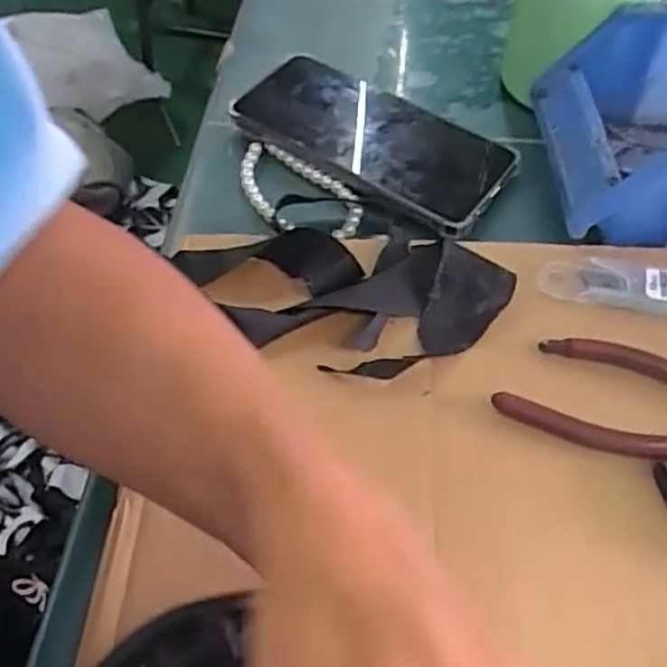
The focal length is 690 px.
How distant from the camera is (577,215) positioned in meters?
0.352

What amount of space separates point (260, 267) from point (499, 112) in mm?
209

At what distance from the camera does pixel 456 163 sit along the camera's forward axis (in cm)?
40.1

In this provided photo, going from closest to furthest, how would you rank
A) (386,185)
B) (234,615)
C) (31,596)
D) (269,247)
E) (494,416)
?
(234,615) < (494,416) < (269,247) < (386,185) < (31,596)

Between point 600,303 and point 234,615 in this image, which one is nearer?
point 234,615

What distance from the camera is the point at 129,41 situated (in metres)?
1.949

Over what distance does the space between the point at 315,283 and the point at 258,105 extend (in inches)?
6.05

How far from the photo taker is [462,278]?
336 mm

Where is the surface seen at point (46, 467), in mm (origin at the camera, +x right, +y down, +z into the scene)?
(-444, 208, 1068)

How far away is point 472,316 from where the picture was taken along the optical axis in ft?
1.075

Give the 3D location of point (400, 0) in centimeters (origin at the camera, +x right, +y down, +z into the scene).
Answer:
(5.3, -26.3, 54.5)

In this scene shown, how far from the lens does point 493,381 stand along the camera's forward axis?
12.49 inches

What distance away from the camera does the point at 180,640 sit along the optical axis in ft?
0.654

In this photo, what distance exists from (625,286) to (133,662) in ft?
0.872

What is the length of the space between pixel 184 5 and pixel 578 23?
188.2cm

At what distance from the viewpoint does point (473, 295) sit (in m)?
0.333

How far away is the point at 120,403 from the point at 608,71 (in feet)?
1.164

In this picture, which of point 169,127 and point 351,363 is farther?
point 169,127

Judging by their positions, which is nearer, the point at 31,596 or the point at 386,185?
the point at 386,185

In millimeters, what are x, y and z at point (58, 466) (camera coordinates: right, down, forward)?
(-426, 206, 1068)

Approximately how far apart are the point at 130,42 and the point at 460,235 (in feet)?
6.153

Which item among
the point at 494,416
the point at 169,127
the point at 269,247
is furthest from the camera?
the point at 169,127

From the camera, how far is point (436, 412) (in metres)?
0.310
